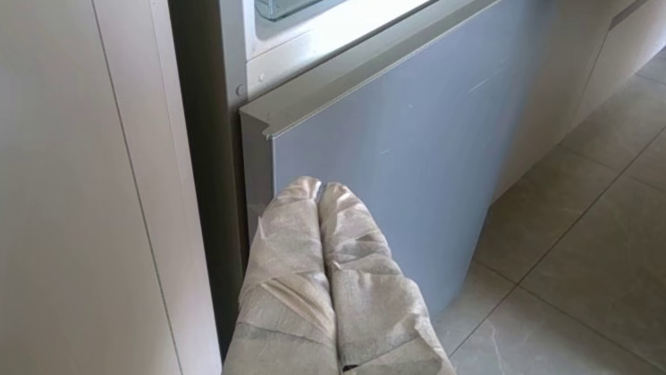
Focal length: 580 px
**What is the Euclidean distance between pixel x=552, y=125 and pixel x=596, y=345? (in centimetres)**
56.1 cm

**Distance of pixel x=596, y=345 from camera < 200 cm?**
Yep

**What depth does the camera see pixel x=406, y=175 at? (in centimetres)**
77.9 cm

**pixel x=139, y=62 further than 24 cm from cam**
Yep

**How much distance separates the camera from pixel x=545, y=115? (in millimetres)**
1442 mm

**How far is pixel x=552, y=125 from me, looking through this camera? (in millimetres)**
1556 mm

